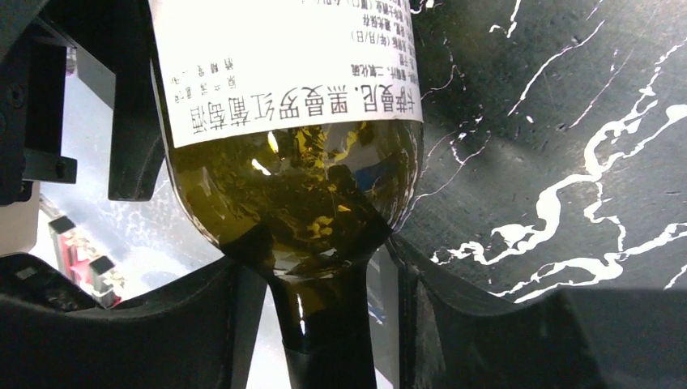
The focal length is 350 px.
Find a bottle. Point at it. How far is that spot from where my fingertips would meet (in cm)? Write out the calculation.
Where the fingertips would meet: at (325, 239), depth: about 14.9 cm
Bottle: at (284, 74), depth: about 7.7 cm
Ahead = object depth - fingertip depth = 7.7 - 14.9 = -7.2 cm
Right of the fingertips: about -0.5 cm
Down from the fingertips: about -4.5 cm
Straight-line distance = sqrt(ahead^2 + right^2 + down^2) = sqrt((-7.2)^2 + (-0.5)^2 + (-4.5)^2) = 8.5 cm
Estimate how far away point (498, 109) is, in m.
0.189
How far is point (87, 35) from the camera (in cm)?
11.7
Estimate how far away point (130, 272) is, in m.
0.629
